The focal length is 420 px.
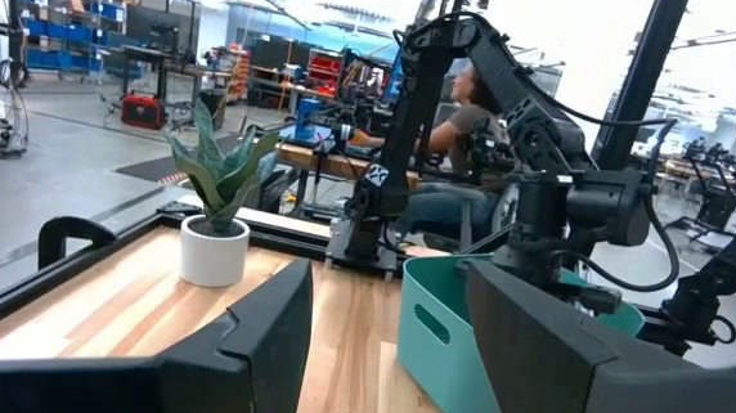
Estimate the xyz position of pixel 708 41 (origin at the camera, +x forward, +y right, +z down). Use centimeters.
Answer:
(375.0, 305.9, -147.9)

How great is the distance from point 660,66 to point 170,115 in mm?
5338

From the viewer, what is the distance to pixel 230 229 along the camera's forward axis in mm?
620

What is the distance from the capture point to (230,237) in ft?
2.01

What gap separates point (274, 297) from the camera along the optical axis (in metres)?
0.08

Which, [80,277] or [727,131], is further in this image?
[727,131]

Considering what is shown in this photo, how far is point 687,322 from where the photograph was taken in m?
0.74

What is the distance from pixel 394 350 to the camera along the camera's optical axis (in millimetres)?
539

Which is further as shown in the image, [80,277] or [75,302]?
[80,277]

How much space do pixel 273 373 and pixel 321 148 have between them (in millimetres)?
1713

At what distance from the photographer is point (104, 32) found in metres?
4.82

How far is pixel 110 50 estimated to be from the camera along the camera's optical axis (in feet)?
15.55

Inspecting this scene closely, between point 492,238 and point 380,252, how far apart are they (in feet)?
0.65

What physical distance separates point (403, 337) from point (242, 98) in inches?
193.86

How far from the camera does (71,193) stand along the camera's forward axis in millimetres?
2835

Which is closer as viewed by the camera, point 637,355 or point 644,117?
point 637,355

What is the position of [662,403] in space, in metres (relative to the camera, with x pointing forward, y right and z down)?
(0.047, 0.034, 0.023)

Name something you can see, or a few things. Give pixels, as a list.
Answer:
- seated person (471, 90)
